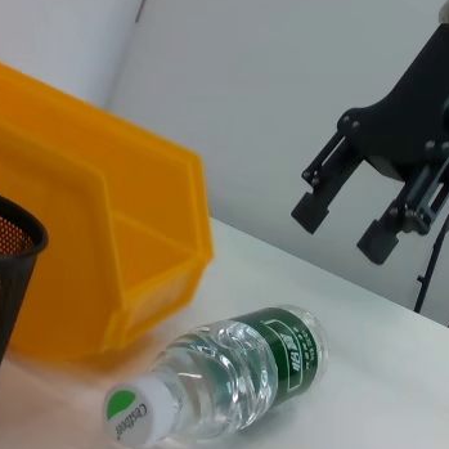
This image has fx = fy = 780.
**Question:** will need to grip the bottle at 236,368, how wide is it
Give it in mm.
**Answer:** I'd put it at 57 mm.

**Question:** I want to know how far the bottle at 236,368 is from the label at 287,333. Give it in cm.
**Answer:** Roughly 5.7 cm in a straight line.

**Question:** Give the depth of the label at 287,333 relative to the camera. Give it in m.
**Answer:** I'd estimate 0.458 m.

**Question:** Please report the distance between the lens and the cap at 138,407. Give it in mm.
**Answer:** It's 364 mm away.

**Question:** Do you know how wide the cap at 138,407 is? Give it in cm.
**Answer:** Just about 3.5 cm.

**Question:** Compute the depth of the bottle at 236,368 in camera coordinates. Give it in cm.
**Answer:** Roughly 41.1 cm.

